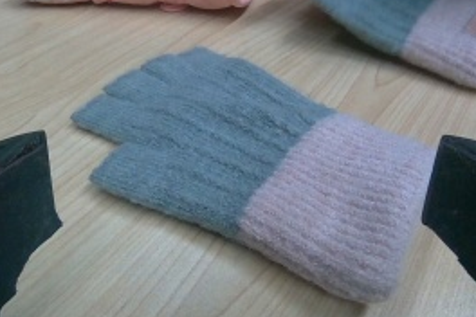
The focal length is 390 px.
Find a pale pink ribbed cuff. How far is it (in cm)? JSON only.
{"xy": [330, 217], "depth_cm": 13.5}
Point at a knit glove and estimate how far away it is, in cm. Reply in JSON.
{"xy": [240, 157], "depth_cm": 16.4}
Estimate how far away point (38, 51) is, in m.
0.255
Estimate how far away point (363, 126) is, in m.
0.170
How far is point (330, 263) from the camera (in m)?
0.125
